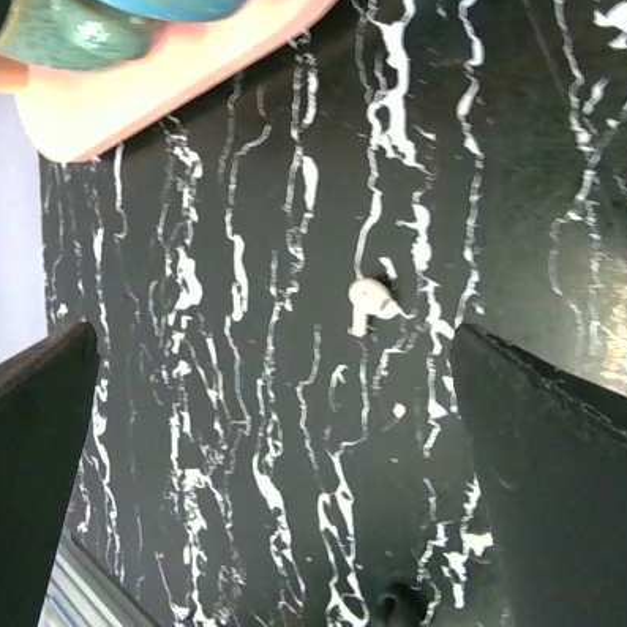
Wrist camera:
sideways offset the green mug at pixel (30, 18) vs gripper
In mm, please.
115 left

Along the approach axis only, how far from the fingertips to the green mug at pixel (30, 18), in mm? Digits only.
194

